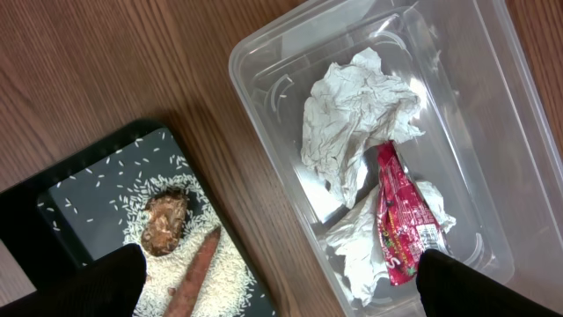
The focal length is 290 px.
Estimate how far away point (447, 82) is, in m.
0.293
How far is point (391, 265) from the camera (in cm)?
27.5
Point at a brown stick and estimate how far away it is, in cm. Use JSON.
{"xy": [182, 303], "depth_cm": 28.7}
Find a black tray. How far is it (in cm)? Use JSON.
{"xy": [51, 252], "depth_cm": 29.6}
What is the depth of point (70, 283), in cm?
6.6
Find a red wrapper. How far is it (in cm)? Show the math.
Pixel: (409, 232)
Opposite edges: (377, 217), (427, 205)
Apparent span = sqrt((427 - 377)^2 + (217 - 205)^2) = 51 px
Real span: about 4.8 cm
Depth = focal length * real span / apparent span = 290 * 4.8 / 51 = 27.3 cm
